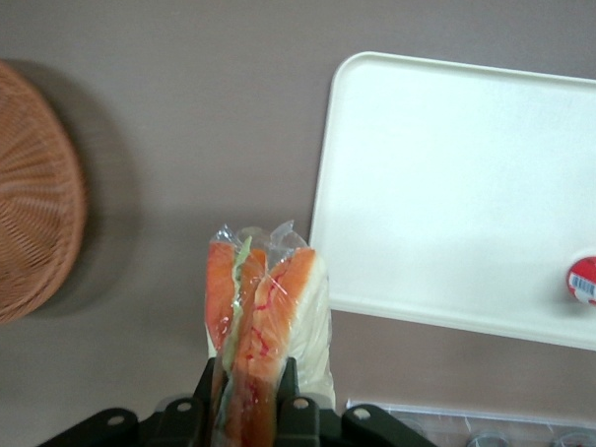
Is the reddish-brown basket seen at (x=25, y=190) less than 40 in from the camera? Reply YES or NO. YES
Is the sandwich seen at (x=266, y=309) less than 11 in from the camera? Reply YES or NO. YES
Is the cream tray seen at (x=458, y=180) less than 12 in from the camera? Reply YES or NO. NO
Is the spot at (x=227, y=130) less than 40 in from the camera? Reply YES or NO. YES
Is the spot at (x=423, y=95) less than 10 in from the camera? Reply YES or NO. NO
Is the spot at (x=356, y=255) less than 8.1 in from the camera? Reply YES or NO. NO
